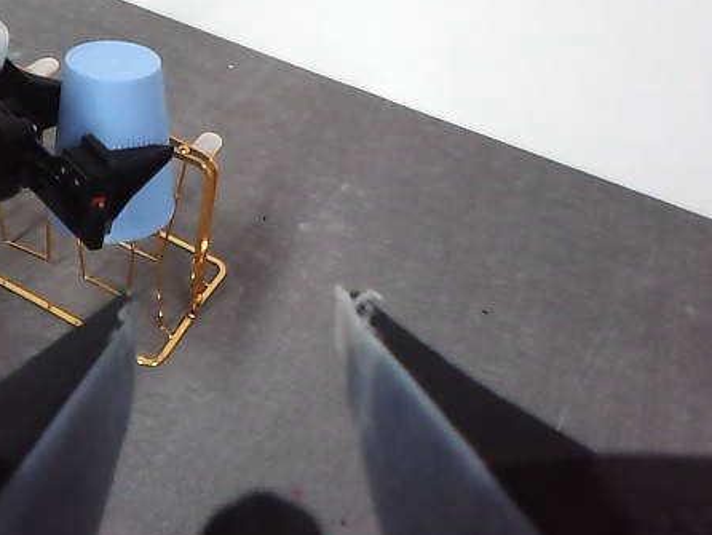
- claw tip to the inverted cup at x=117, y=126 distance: 24.9 cm
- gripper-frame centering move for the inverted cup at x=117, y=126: 6.8 cm left / 3.9 cm down
